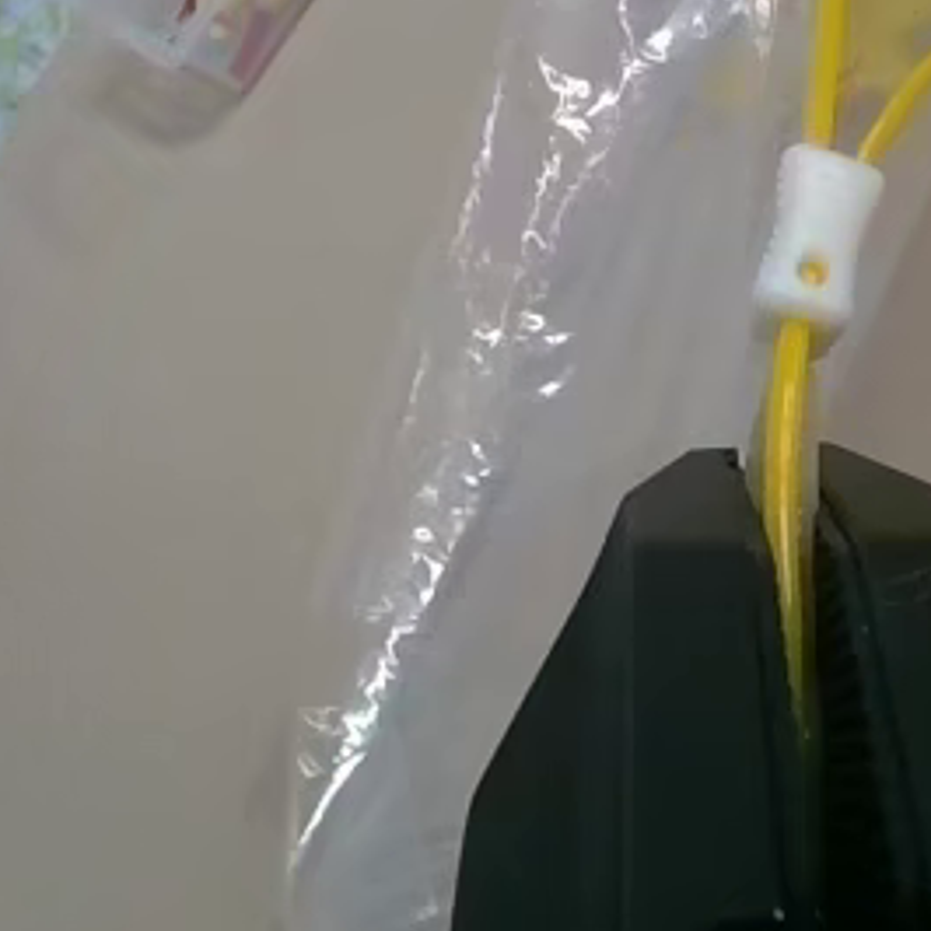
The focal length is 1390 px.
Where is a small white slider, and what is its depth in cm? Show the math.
Pixel: (824, 197)
Endpoints: (797, 320), (835, 156)
Size in pixels = sqrt((835 - 797)**2 + (320 - 156)**2) = 168 px
Real size ~ 1.1 cm
Depth = focal length * real size / size in pixels = 1390 * 1.1 / 168 = 9.1 cm
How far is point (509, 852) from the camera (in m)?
0.065
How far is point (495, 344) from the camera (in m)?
0.224
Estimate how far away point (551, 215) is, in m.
0.225
